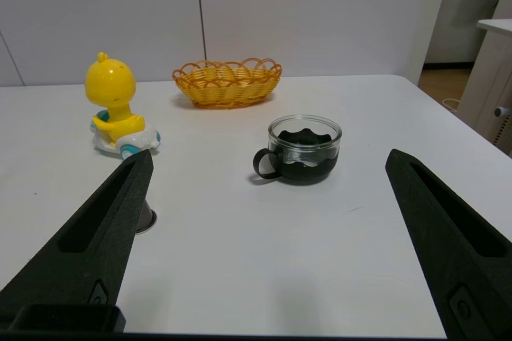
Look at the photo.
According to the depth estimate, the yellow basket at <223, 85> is 18.6 in from the camera.
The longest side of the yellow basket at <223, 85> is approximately 6.4 in.
